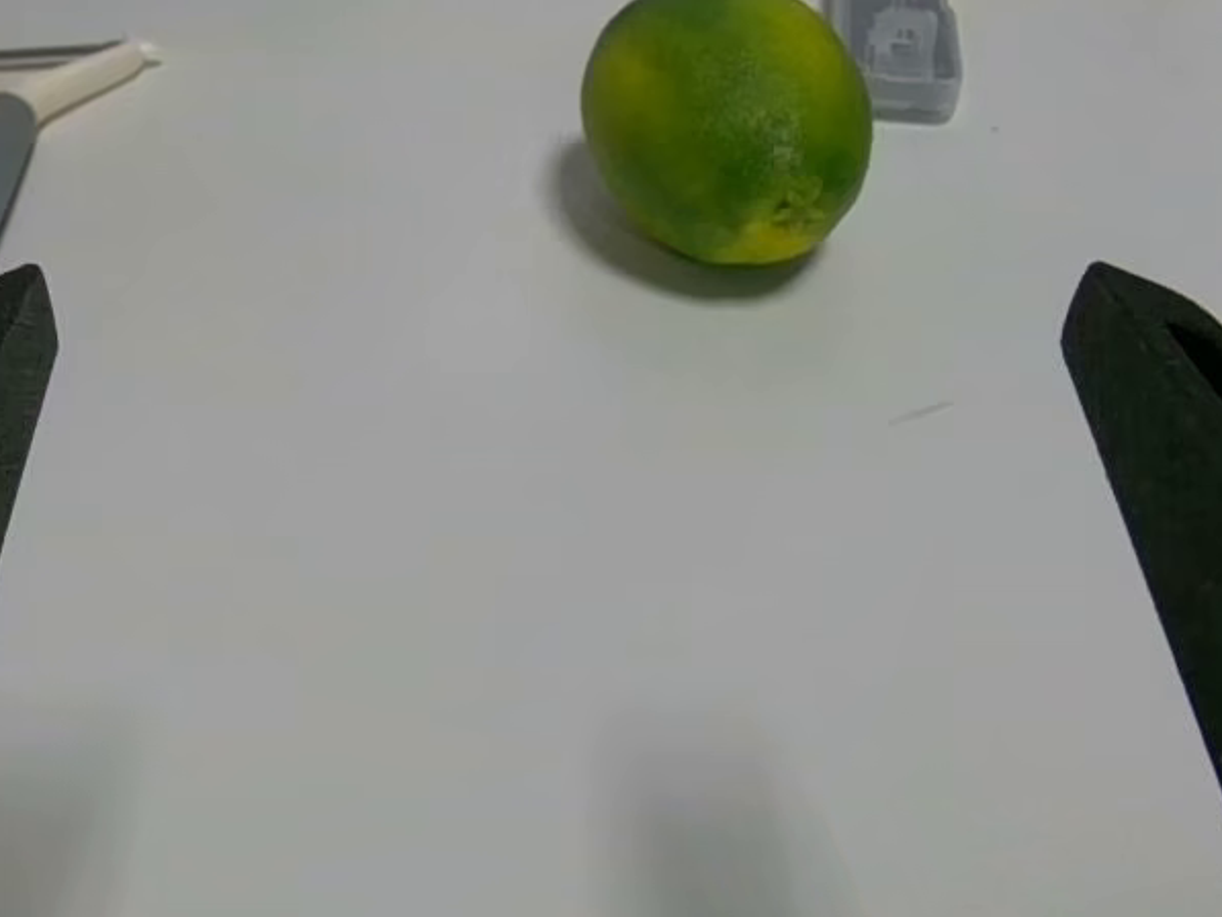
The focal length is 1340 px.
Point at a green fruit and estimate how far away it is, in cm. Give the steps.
Position in the image: (725, 86)
Edges: (584, 118), (870, 118)
Span in the image = 870 - 584 = 286 px
Physical span ≈ 6.7 cm
Depth = focal length × physical span / span in the image = 1340 × 6.7 / 286 = 31.4 cm
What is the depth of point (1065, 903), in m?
0.203
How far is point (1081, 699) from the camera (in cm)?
23.3
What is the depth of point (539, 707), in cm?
23.5
